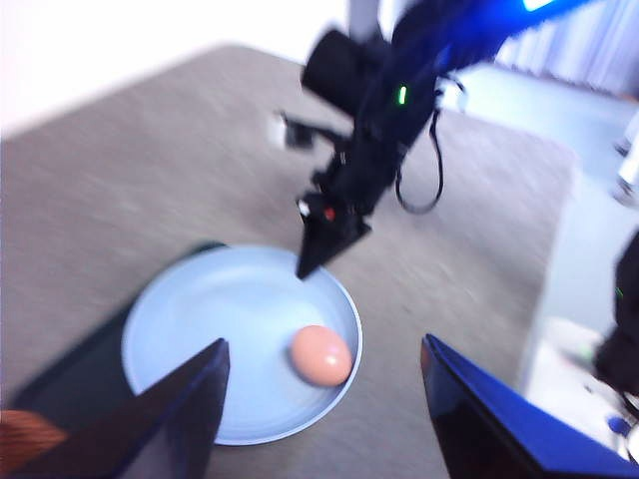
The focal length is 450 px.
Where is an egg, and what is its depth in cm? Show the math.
Position in the image: (320, 354)
Edges: (291, 355), (350, 355)
Size in the image = 350 - 291 = 59 px
Actual size ≈ 5.4 cm
Depth = focal length * actual size / size in the image = 450 * 5.4 / 59 = 41.2 cm
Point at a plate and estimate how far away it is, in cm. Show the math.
Position in the image: (241, 294)
Edges: (151, 283), (340, 398)
Size in the image = sqrt((340 - 151)^2 + (398 - 283)^2) = 221 px
Actual size ≈ 21.4 cm
Depth = focal length * actual size / size in the image = 450 * 21.4 / 221 = 43.6 cm
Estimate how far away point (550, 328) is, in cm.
50.7
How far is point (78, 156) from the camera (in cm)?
67.7
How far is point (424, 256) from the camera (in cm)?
57.6
